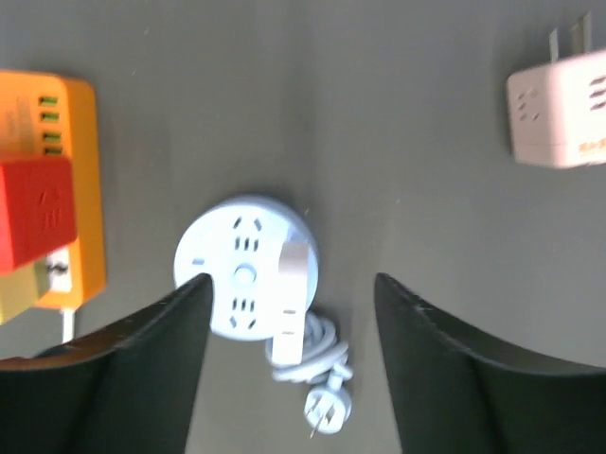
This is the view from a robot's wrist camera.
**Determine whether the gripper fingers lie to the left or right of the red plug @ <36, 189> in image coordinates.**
Right.

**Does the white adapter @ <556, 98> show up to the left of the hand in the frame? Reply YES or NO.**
NO.

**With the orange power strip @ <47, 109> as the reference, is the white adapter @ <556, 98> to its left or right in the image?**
Right.

